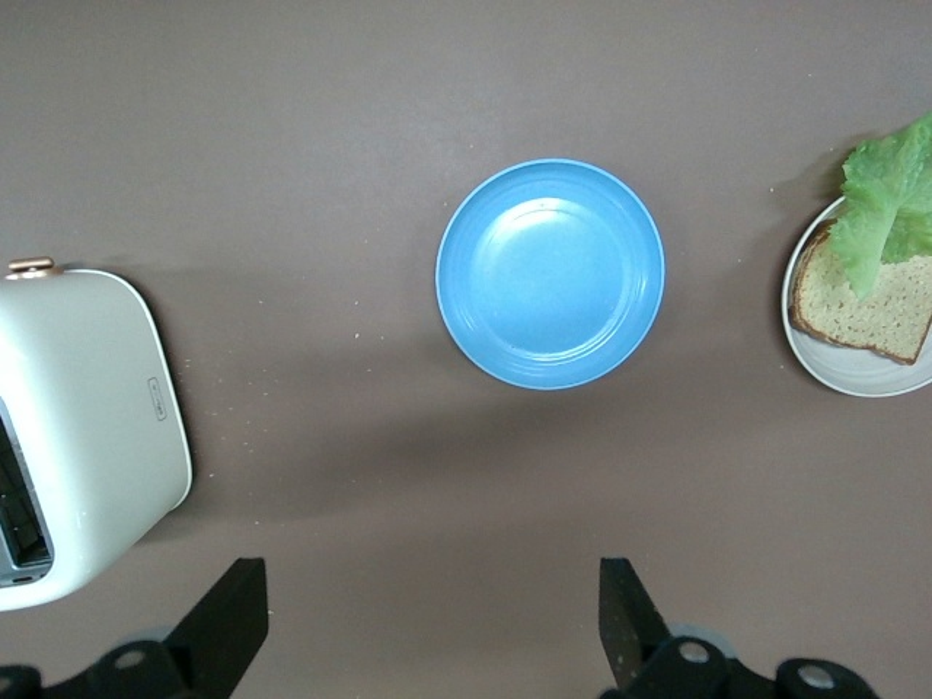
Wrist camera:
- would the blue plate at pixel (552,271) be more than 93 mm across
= Yep.
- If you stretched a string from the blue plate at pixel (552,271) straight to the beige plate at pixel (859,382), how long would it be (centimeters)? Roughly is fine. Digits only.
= 31
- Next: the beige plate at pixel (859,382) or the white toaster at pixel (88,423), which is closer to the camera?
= white toaster
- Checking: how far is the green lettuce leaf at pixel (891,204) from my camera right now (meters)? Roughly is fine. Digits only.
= 0.46
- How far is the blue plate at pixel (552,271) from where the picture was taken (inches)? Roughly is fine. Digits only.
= 20
